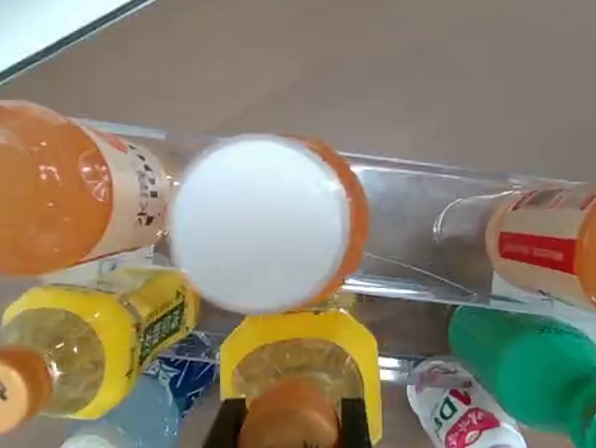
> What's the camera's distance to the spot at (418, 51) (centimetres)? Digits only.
49
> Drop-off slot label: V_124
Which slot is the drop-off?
Slot V_124
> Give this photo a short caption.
Colorful drink bottles stand in clear shelf racks, seen from above.
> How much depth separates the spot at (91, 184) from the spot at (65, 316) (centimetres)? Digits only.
4
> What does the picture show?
It shows a top-down view of several bottles with orange, yellow and green colors in clear racks, including one with a large white cap.
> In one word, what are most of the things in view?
Bottles
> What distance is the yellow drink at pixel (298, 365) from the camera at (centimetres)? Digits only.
16
